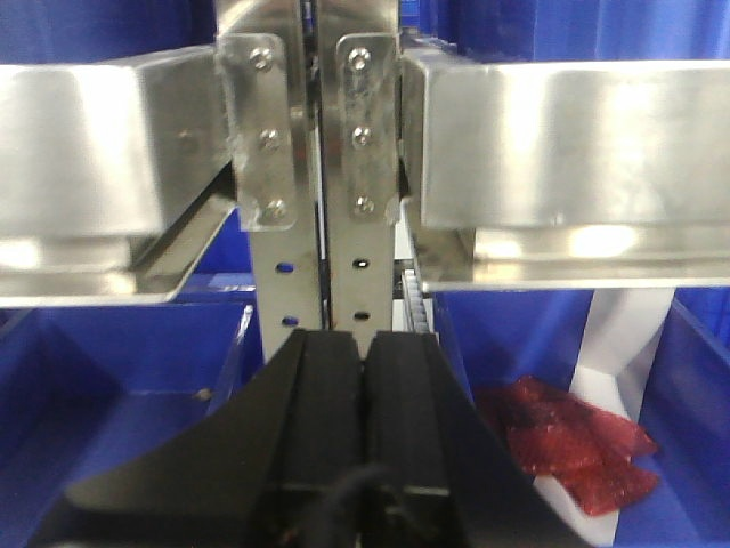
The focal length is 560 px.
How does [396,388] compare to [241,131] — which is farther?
[241,131]

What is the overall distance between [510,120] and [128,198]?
15.2 cm

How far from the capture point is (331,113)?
1.166 ft

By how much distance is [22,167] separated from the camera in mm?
218

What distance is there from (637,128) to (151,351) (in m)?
0.866

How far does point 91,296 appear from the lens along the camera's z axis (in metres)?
0.253

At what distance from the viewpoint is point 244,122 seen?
33.8 cm

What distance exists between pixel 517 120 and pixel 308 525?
0.608 ft

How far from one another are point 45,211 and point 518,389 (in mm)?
851

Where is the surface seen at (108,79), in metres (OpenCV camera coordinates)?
(-0.089, -0.062, 0.209)

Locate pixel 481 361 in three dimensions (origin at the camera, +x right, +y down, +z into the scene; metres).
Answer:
(0.225, 0.195, 0.983)

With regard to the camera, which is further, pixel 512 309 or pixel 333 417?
pixel 512 309

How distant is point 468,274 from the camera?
0.267 m

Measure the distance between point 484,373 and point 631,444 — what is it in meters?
0.250

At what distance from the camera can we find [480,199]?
0.737 feet

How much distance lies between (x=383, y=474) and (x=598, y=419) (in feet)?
2.925

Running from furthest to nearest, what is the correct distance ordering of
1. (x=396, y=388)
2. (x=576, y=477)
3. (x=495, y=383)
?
(x=495, y=383)
(x=576, y=477)
(x=396, y=388)

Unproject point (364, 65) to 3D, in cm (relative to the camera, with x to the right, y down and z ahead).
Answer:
(0.7, -10.6, 32.9)

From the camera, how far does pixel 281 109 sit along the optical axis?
0.334 m

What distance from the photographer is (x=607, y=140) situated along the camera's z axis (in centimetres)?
22.0

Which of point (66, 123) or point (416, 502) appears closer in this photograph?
point (416, 502)

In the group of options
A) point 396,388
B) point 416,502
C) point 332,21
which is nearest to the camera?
point 416,502

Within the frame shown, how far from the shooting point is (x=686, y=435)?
81.5cm
